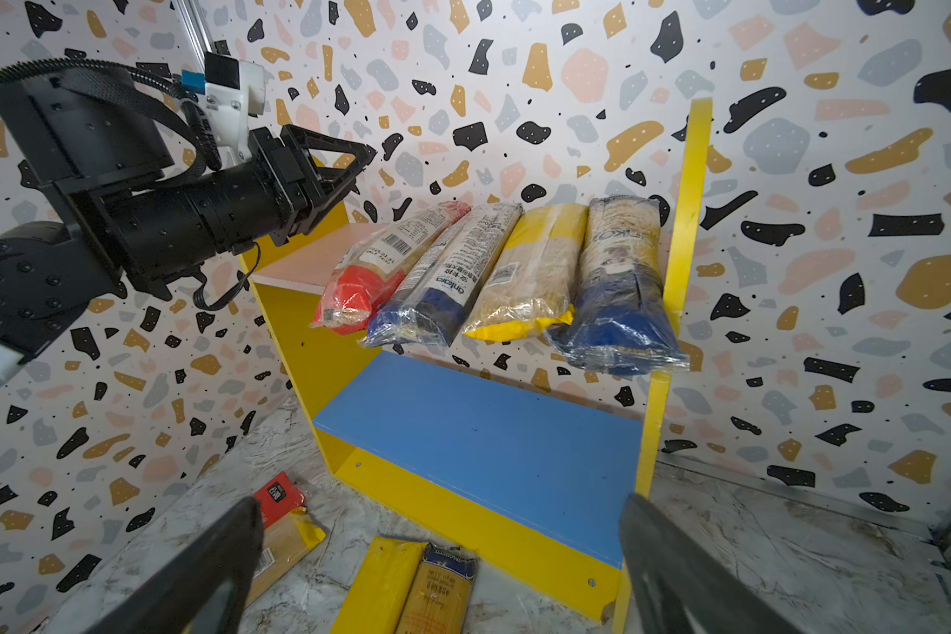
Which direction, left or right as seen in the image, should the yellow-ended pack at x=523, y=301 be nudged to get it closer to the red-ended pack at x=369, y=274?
Left
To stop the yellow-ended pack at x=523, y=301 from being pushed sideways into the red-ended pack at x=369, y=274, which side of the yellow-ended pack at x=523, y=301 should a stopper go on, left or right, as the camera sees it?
Left
